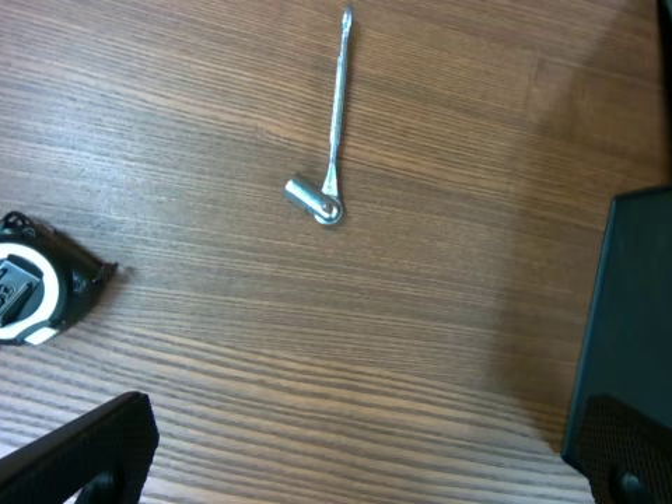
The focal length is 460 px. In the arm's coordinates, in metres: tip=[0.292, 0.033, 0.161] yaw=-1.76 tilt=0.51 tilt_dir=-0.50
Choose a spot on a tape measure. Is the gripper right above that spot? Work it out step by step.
Tape measure: pixel (28, 280)
Where the gripper would land: (317, 316)
Error right in the image ≈ -0.138 m
Error up in the image ≈ 0.021 m
Image right, in the arm's axes = (cos(yaw), sin(yaw)) = (cos(-1.76), sin(-1.76)) = (-0.188, -0.982)
Image up, in the arm's axes = (-sin(yaw), cos(yaw)) = (0.982, -0.188)
Move = error right × image right + error up × image up = -0.138 × (-0.188, -0.982) + 0.021 × (0.982, -0.188) = (0.047, 0.132) m
Goal = tip + move = (0.292, 0.033) + (0.047, 0.132) = (0.339, 0.165) m
Distance to move = √(0.047² + 0.132²) = 0.140 m
Lined up (within 0.02 m)? 0.140 ≥ 0.02, so no
